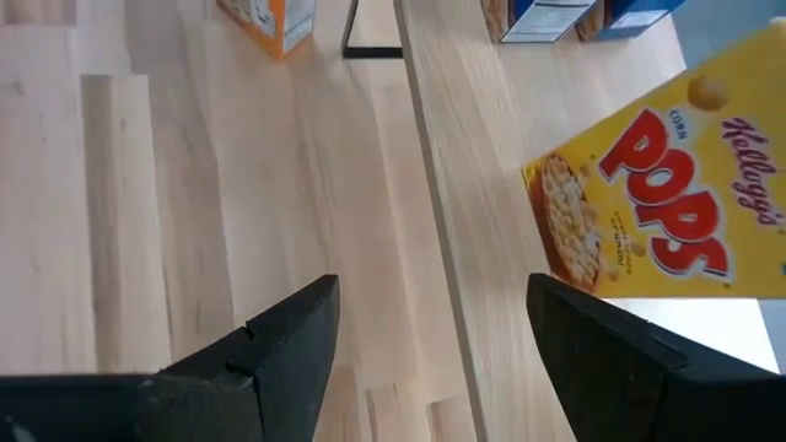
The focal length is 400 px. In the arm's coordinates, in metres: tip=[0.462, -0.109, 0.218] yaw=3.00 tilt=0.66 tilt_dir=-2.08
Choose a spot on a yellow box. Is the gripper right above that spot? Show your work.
Yellow box: pixel (663, 209)
Spot straight below the gripper: (339, 310)
Offset right in the picture ≈ 0.086 m
Offset up in the picture ≈ 0.029 m
Picture right, in the arm's axes = (cos(yaw), sin(yaw)) = (cos(3.00), sin(3.00)) = (-0.990, 0.141)
Picture up, in the arm's axes = (-sin(yaw), cos(yaw)) = (-0.141, -0.990)
Move = offset right × picture right + offset up × picture up = 0.086 × (-0.990, 0.141) + 0.029 × (-0.141, -0.990) = (-0.089, -0.017) m
Target = tip + move = (0.462, -0.109) + (-0.089, -0.017) = (0.373, -0.126) m
Length of the move = √((-0.089)² + (-0.017)²) = 0.091 m
Lined up (within 0.02 m)? 0.091 ≥ 0.02, so no
